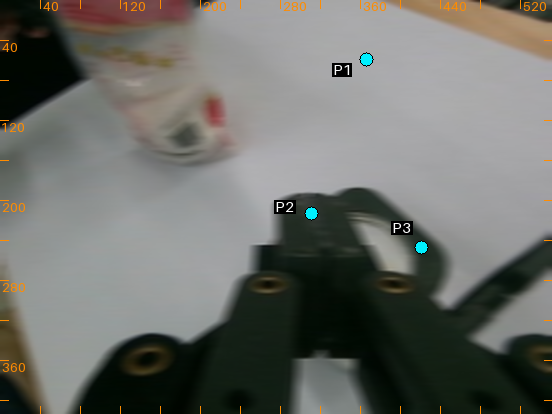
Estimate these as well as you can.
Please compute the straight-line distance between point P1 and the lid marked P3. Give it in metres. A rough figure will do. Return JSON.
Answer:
{"answer_m": 0.28}
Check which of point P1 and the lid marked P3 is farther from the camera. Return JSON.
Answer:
{"answer": "point P1"}
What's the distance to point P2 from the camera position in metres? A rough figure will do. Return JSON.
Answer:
{"answer_m": 0.10}
